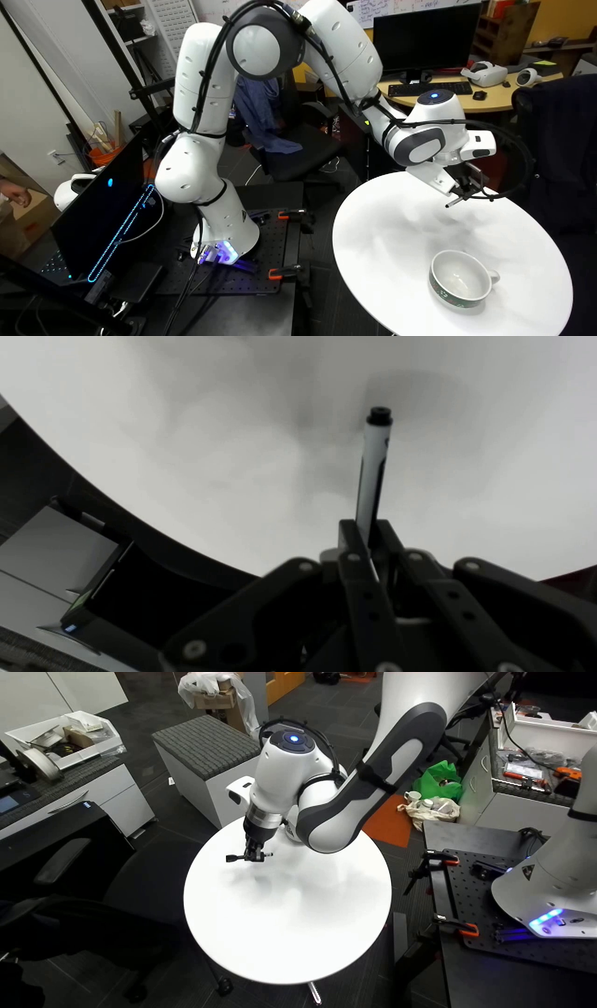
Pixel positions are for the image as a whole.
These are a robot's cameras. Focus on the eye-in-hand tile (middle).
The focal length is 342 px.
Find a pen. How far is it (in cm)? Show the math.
Pixel: (373, 462)
Edges: (360, 473), (382, 477)
Size in pixels = √((382 − 360)² + (477 − 473)²) = 22 px
Physical size ≈ 1.0 cm
Distance from the camera = focal length × physical size / size in pixels = 342 × 1.0 / 22 = 15.5 cm
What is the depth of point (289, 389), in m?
0.235
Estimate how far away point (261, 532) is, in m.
0.332
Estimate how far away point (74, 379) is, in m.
0.255
